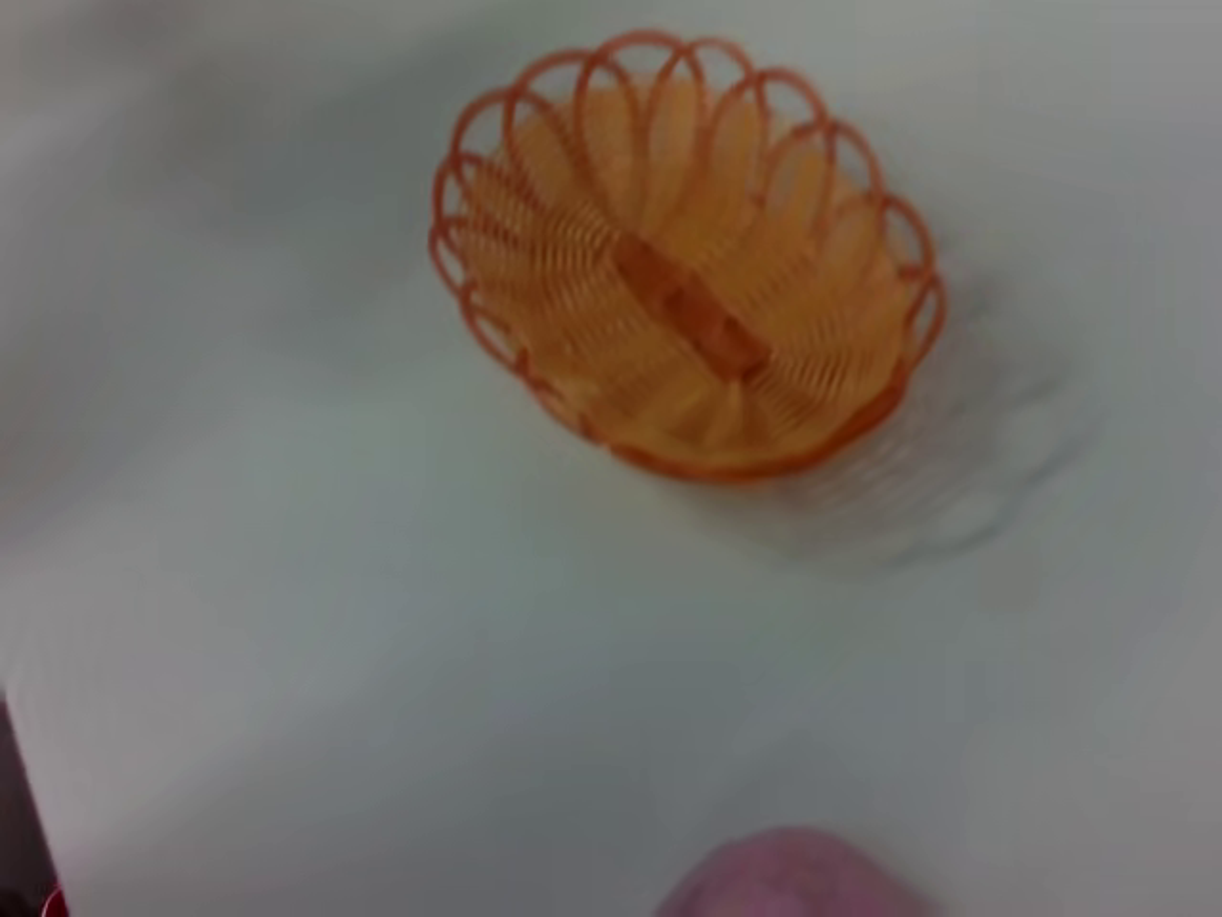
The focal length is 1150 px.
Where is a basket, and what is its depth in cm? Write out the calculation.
Location: (688, 287)
Endpoints: (538, 401), (827, 112)
Size in pixels = √((827 - 538)² + (401 - 112)²) = 409 px
Actual size ≈ 16.9 cm
Distance from the camera = focal length · actual size / size in pixels = 1150 · 16.9 / 409 = 47.5 cm
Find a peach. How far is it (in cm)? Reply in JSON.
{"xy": [793, 877], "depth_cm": 33.5}
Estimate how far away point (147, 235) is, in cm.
51.0
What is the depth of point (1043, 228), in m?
0.433
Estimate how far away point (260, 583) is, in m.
0.421
